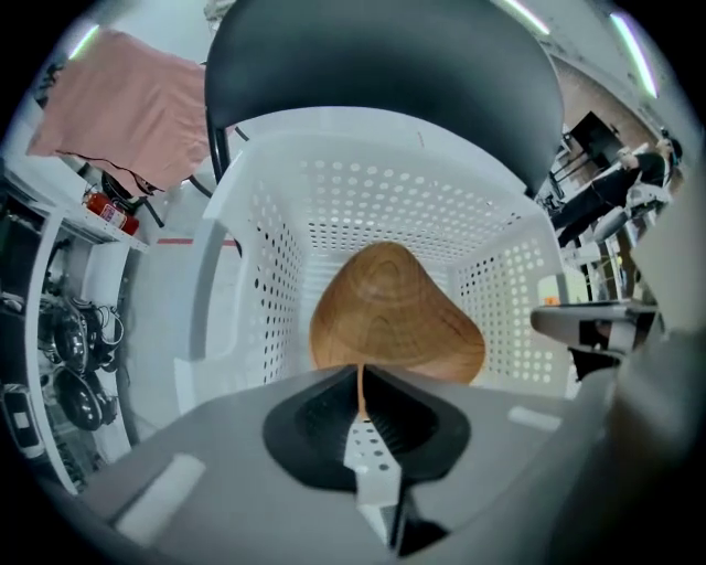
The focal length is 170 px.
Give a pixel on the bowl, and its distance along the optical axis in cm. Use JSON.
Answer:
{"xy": [392, 313], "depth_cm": 27.7}

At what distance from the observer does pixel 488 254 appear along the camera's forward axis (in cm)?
23.7

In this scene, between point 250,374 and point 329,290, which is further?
point 329,290

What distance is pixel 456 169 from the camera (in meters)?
0.122

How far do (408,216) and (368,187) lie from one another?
66 millimetres

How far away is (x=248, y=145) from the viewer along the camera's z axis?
0.286 feet

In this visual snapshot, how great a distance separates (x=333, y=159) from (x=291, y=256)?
0.441 ft

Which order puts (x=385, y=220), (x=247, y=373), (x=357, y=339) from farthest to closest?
(x=357, y=339), (x=385, y=220), (x=247, y=373)

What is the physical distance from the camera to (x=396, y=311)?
27.9 cm

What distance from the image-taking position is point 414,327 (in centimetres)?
26.8

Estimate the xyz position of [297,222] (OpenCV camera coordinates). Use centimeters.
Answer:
(-7.9, -7.7, 19.8)

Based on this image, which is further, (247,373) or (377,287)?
(377,287)

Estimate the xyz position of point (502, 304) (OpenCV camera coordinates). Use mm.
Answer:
(223, 34, 210)

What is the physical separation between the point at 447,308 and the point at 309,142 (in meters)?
0.285

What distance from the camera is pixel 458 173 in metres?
0.126

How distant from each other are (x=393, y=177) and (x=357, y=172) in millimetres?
34

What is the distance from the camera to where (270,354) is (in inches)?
6.31

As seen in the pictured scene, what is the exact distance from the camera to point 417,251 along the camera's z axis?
27.0 cm
